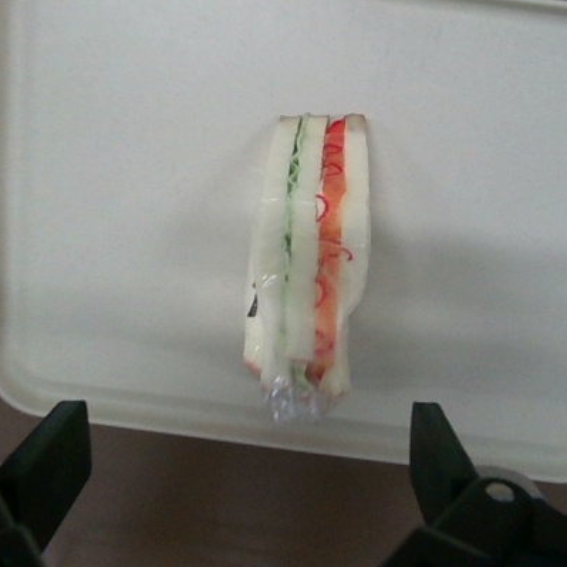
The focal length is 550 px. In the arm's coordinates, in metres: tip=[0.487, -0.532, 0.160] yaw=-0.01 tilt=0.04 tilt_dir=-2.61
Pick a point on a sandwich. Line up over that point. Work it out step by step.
Sandwich: pixel (309, 256)
Going straight down, the gripper lands at: (272, 322)
Error right in the image ≈ 0.016 m
Error up in the image ≈ 0.028 m
Image right, in the arm's axes = (cos(yaw), sin(yaw)) = (cos(-0.01), sin(-0.01)) = (1.000, -0.010)
Image up, in the arm's axes = (-sin(yaw), cos(yaw)) = (0.010, 1.000)
Move = error right × image right + error up × image up = 0.016 × (1.000, -0.010) + 0.028 × (0.010, 1.000) = (0.016, 0.028) m
Goal = tip + move = (0.487, -0.532) + (0.016, 0.028) = (0.503, -0.504) m
Length of the move = √(0.016² + 0.028²) = 0.032 m
Lined up before moving (within 0.02 m)? 0.032 ≥ 0.02, so no
